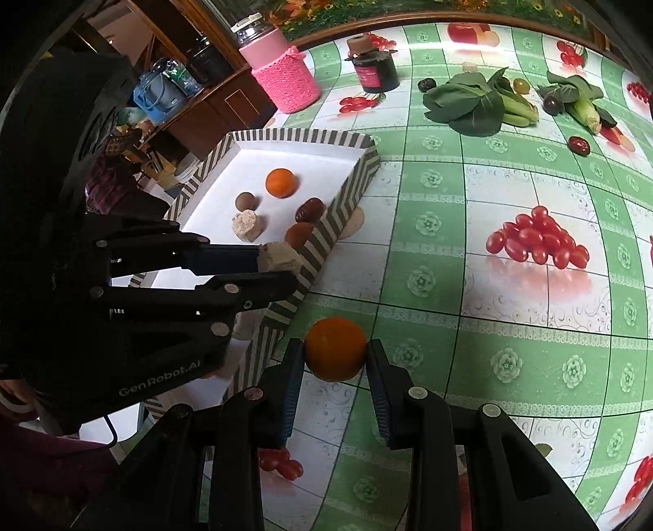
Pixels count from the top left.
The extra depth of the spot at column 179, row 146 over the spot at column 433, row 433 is one hundred forty-four centimetres.
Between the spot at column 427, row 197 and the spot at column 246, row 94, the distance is one hundred thirty-five centimetres.
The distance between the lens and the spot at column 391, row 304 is seventeen centimetres.
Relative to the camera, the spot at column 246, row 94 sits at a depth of one hundred one centimetres.
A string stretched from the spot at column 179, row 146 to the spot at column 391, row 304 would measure two hundred twelve centimetres.
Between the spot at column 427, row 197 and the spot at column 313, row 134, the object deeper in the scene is the spot at column 313, row 134.
